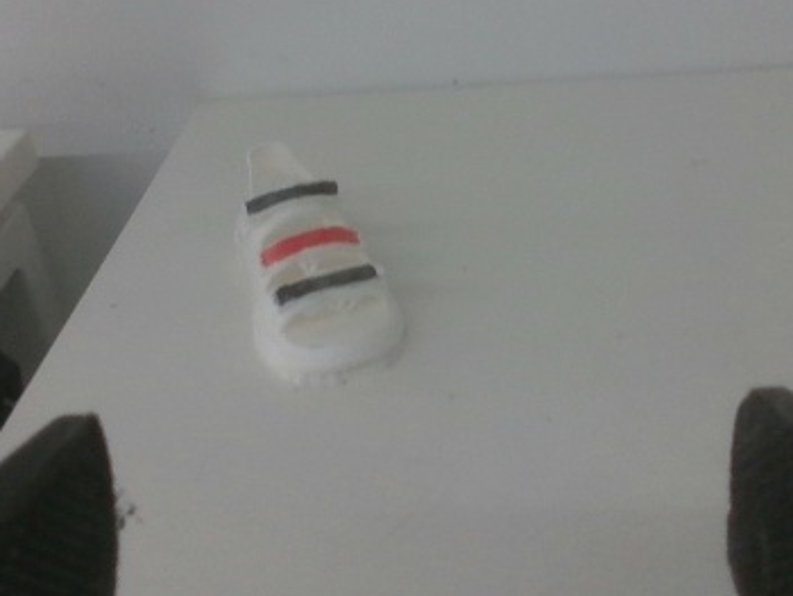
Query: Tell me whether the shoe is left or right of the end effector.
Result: Left
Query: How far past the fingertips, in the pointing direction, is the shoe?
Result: 27.7 cm
